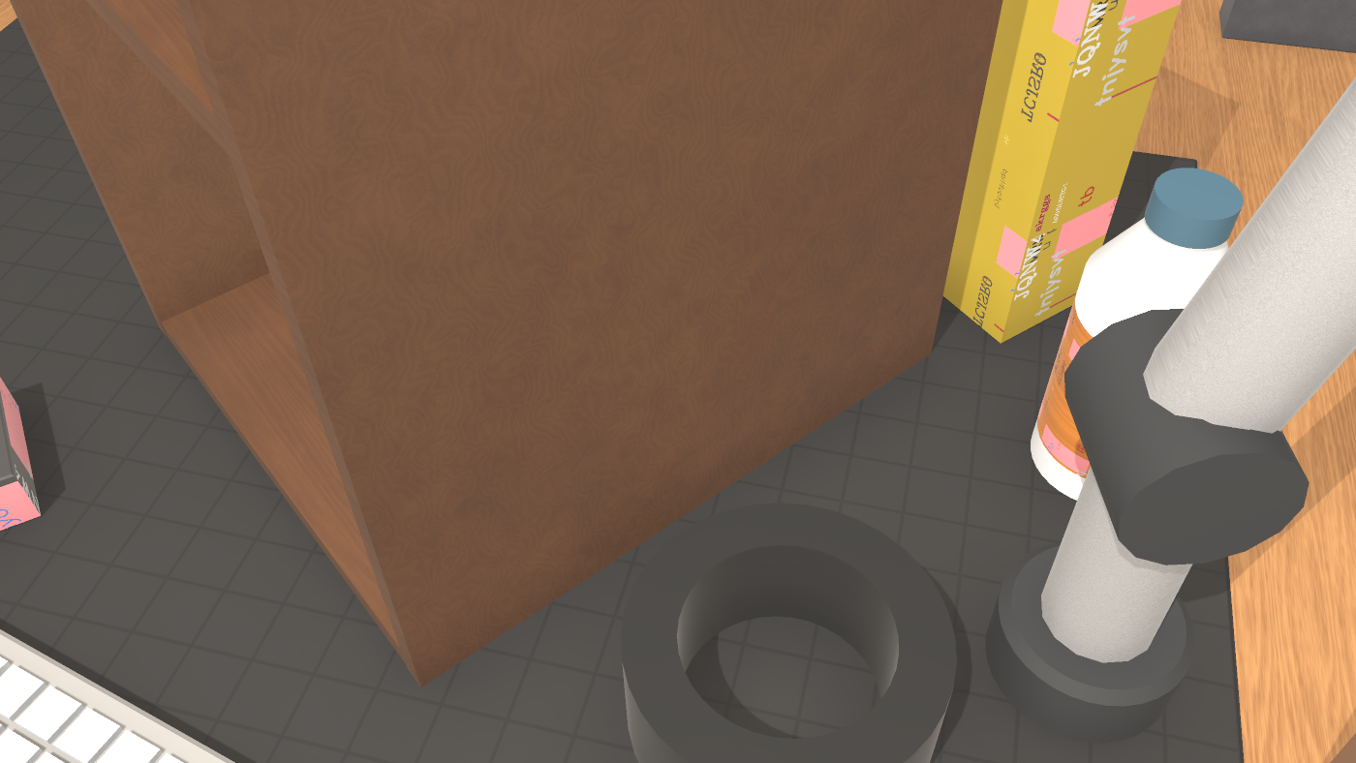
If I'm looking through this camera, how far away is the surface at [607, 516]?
464 mm
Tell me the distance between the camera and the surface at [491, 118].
312 mm
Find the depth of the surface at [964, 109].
460 mm
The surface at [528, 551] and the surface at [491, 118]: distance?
186 mm
